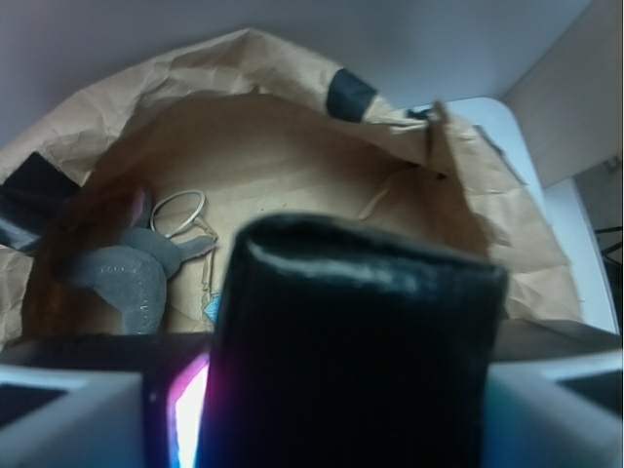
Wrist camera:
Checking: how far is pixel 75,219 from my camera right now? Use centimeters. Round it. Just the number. 19
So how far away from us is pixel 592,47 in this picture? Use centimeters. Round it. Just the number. 15
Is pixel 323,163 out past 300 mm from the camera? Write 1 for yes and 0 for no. 0
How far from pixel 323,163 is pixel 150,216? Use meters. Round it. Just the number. 0.12
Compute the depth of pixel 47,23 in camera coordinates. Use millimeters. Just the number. 108
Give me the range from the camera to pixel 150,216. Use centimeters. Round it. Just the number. 20
